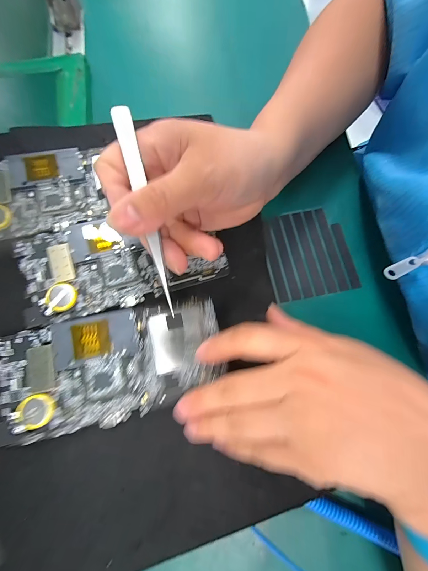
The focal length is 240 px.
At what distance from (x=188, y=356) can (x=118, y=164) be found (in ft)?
0.448

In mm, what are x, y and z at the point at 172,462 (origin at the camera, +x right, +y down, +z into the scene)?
(-29, 121, 163)

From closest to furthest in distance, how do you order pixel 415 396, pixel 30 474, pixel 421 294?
pixel 415 396, pixel 30 474, pixel 421 294

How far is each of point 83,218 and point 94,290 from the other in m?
0.063

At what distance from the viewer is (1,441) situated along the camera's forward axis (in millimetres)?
148

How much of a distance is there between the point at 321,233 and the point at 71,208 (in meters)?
0.238

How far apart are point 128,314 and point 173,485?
0.121 m

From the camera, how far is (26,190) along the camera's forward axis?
0.196m

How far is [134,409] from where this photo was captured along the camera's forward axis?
16.8 centimetres

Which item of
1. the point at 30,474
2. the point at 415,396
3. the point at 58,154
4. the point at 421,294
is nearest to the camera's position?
the point at 415,396

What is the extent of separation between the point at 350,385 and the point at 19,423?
19.8 centimetres

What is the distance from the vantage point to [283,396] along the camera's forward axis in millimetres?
129

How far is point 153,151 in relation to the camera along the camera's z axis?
142mm

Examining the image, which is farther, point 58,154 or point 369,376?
point 58,154

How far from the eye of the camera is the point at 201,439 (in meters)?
0.161

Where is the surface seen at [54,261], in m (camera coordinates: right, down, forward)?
(-0.122, -0.018, 0.183)

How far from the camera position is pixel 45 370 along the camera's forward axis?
0.162 metres

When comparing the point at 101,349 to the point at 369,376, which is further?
the point at 101,349

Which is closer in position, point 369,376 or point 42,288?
point 369,376

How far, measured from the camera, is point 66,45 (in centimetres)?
31.9

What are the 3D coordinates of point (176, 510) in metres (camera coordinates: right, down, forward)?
(-0.025, 0.149, 0.158)

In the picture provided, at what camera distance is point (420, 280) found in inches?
7.19

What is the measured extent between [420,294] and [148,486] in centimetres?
23.7
